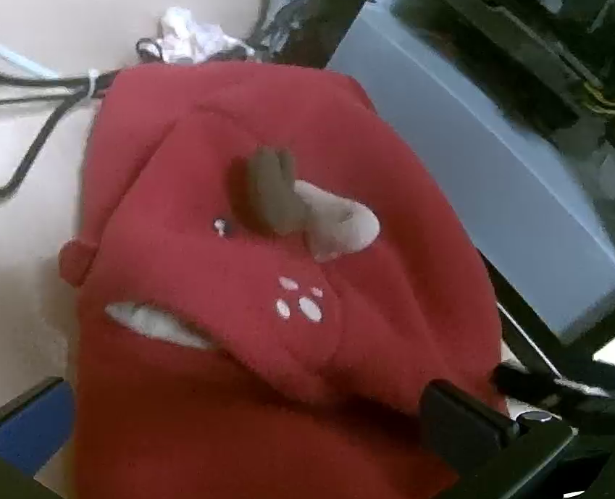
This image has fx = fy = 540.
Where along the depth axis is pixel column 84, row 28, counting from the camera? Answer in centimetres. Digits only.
35.9
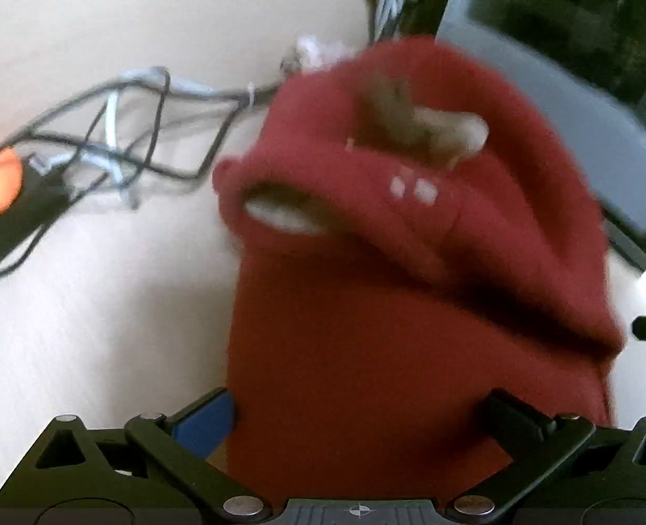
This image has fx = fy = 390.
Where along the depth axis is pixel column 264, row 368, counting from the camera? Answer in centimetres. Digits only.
14.4
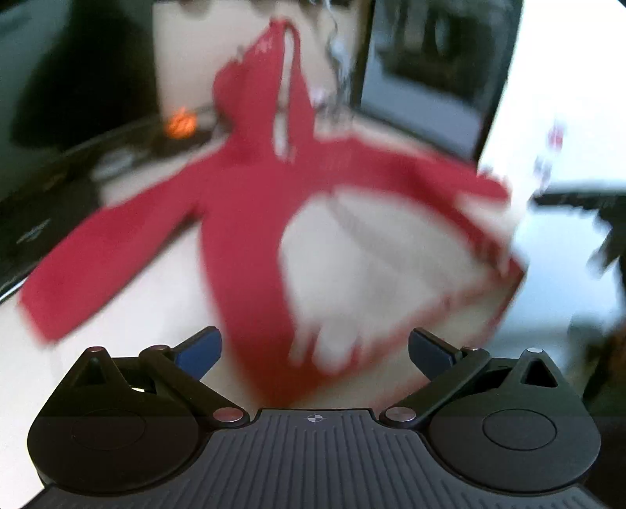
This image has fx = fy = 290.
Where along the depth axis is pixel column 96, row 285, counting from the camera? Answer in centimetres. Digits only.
24.1
